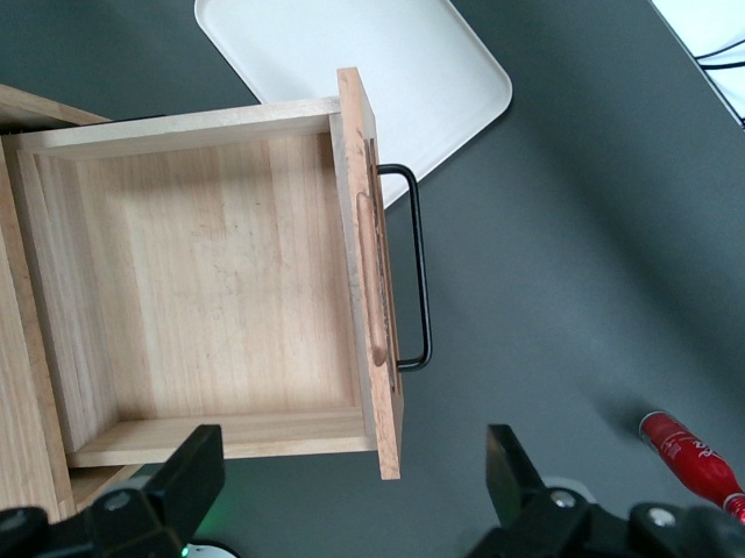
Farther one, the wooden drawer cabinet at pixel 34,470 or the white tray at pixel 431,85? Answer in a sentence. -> Given the wooden drawer cabinet at pixel 34,470 and the white tray at pixel 431,85, the farther one from the lens is the white tray.
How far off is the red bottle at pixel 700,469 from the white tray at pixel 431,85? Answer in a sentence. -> The estimated distance from the red bottle at pixel 700,469 to the white tray at pixel 431,85 is 548 millimetres.
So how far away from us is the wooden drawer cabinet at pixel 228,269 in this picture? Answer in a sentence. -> The wooden drawer cabinet at pixel 228,269 appears at a camera distance of 431 millimetres.
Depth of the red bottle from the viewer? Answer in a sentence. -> In camera coordinates, the red bottle has a depth of 485 millimetres.
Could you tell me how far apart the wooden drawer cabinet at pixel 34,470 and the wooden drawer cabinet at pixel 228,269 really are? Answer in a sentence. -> The direct distance between the wooden drawer cabinet at pixel 34,470 and the wooden drawer cabinet at pixel 228,269 works out to 216 millimetres.
